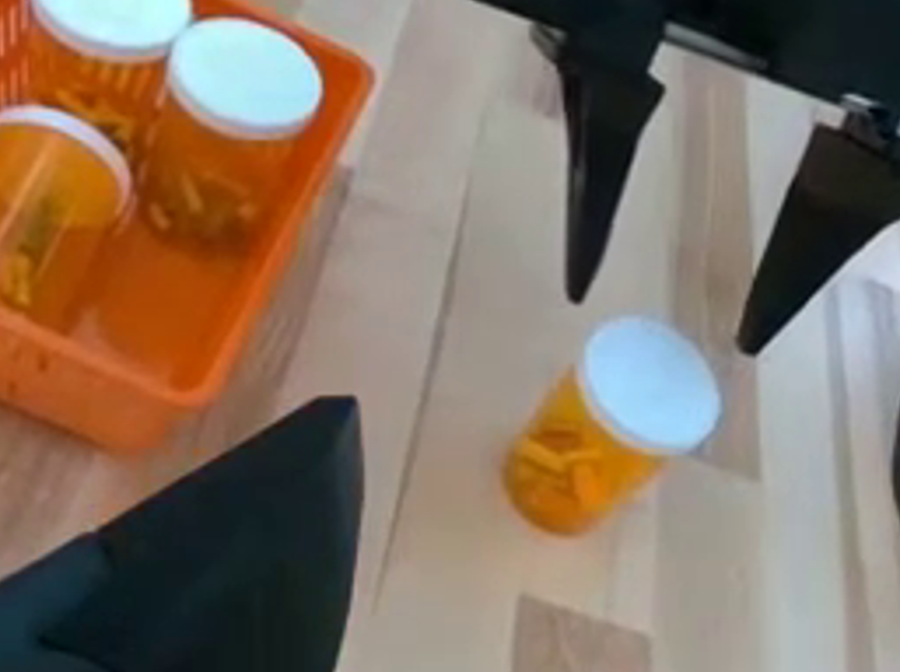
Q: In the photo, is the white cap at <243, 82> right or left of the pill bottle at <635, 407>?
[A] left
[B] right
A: A
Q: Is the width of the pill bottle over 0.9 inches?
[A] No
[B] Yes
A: B
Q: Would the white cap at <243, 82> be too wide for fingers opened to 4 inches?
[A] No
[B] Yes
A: A
